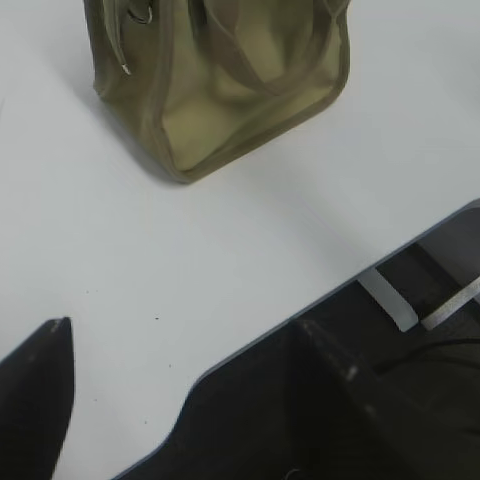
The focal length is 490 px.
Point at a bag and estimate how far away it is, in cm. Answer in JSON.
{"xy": [249, 90], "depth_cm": 42.2}
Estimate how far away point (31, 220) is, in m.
0.408
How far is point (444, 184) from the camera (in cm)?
44.5
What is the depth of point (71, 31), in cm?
55.3
